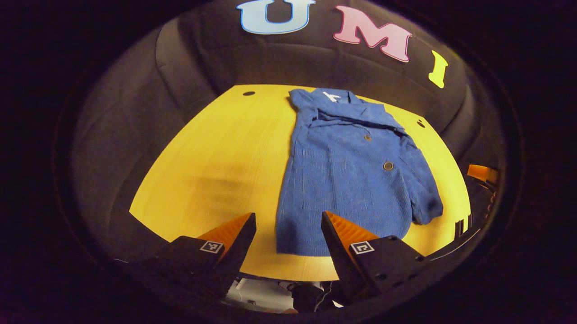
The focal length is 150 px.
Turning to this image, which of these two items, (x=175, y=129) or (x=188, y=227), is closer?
(x=188, y=227)

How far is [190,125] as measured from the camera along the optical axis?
0.413 m

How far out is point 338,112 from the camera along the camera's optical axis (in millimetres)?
391

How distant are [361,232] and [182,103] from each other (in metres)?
0.935

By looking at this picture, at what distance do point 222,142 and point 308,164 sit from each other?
23.2cm

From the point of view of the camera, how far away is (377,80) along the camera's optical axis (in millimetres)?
453

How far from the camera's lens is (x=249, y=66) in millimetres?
500

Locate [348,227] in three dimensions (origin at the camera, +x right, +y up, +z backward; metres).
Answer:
(0.053, -0.062, -0.108)

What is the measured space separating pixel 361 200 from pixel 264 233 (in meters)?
0.189

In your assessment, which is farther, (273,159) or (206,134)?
(206,134)

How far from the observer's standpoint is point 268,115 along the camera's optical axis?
419 mm

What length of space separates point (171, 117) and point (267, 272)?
2.896 feet

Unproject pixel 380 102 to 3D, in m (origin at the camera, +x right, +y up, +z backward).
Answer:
(0.473, 0.369, -0.557)

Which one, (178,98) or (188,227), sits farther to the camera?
(178,98)

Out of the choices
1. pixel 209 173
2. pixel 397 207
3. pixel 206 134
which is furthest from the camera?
pixel 206 134

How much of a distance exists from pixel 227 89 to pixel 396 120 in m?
0.856

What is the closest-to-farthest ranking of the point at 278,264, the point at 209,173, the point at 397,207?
the point at 278,264 → the point at 397,207 → the point at 209,173

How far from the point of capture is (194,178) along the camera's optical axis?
27.5 cm

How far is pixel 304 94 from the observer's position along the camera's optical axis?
417 mm

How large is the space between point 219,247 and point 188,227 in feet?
0.699

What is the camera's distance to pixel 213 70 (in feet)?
1.664

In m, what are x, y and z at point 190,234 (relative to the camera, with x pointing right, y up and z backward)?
(-0.186, -0.148, -0.197)

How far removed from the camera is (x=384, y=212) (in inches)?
8.59
